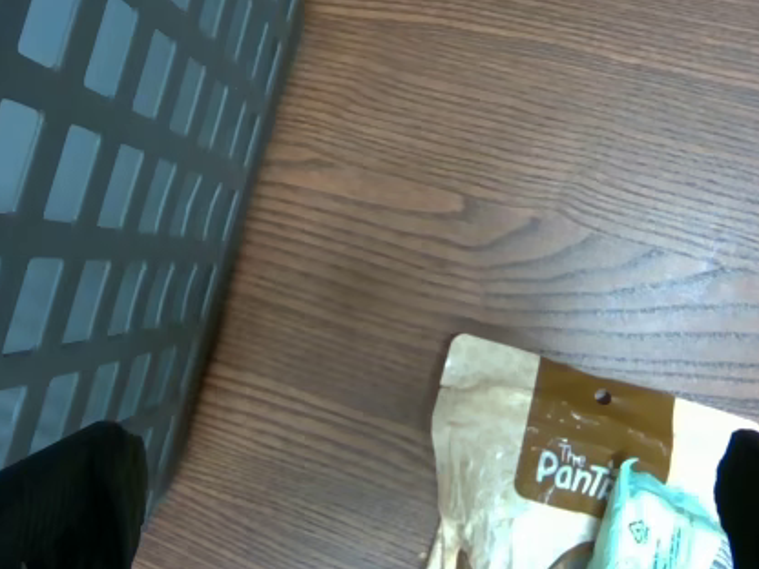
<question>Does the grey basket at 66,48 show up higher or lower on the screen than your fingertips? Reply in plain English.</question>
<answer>In the frame, the grey basket at 66,48 appears higher than the fingertips.</answer>
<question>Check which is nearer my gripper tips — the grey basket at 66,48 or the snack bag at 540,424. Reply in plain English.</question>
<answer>Closer one's the grey basket.</answer>
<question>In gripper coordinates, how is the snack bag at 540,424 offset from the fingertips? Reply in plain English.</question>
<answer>You'd move 0.056 m to the right, 0.122 m down and 0.141 m forward.</answer>
